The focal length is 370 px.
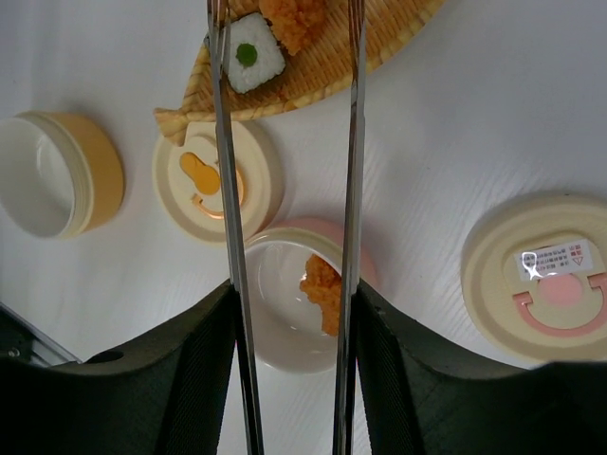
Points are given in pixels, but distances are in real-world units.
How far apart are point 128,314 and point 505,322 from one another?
0.37m

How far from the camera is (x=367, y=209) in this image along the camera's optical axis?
28.1 cm

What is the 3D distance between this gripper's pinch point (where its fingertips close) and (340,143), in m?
0.15

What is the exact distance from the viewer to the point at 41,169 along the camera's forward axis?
374mm

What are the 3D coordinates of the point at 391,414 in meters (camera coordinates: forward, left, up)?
(0.080, -0.019, -0.040)

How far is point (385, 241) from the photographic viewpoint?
284mm

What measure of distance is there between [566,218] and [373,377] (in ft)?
0.64

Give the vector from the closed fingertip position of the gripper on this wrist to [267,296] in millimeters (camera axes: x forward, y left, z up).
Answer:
(168, 26, -36)

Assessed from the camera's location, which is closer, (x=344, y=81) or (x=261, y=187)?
(x=344, y=81)

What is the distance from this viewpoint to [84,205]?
1.049 ft

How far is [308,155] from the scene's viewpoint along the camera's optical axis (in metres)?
0.28

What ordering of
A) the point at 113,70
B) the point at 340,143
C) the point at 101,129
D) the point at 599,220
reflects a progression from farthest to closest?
the point at 101,129 → the point at 113,70 → the point at 340,143 → the point at 599,220

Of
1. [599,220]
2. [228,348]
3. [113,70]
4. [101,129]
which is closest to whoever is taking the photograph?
[228,348]

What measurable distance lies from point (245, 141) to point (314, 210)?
7.5cm

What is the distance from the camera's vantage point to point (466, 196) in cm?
25.4

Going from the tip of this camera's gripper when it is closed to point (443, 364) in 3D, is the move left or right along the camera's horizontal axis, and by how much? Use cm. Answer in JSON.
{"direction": "right", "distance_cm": 2.9}

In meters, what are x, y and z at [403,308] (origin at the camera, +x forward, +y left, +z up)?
(0.295, -0.080, -0.062)

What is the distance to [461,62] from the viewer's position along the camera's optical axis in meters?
0.23

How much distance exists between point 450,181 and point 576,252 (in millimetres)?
87

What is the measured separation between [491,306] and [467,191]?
82 mm

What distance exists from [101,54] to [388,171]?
0.883 ft

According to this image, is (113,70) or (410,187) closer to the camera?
(410,187)

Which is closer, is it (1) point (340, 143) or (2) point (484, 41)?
(2) point (484, 41)

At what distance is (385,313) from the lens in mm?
102

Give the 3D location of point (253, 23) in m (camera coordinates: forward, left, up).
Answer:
(0.231, 0.031, 0.130)

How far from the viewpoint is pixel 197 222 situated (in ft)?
1.07

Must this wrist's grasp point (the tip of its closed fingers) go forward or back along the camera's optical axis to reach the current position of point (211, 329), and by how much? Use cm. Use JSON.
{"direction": "back", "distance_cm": 5.4}
